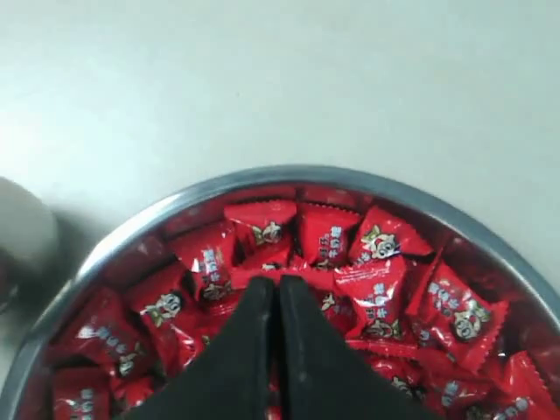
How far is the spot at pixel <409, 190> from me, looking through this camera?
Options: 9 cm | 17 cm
17 cm
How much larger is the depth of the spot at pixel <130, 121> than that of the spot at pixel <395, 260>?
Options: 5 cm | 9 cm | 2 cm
5 cm
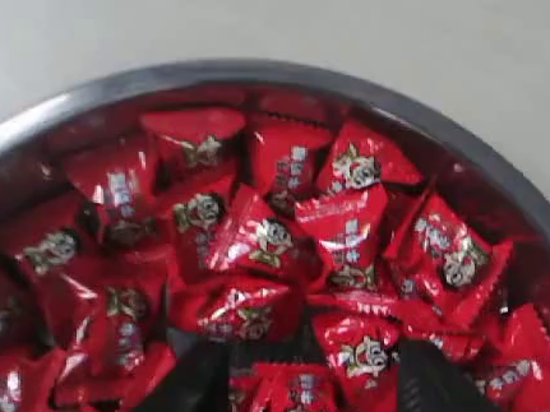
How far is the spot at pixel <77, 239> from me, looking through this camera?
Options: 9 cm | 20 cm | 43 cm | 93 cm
20 cm
